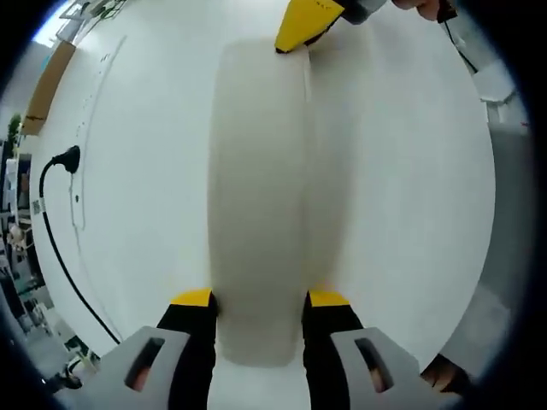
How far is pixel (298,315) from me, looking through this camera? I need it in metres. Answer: 0.092
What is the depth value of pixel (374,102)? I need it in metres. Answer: 0.100
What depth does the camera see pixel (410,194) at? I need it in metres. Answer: 0.105
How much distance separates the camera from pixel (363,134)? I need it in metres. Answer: 0.104
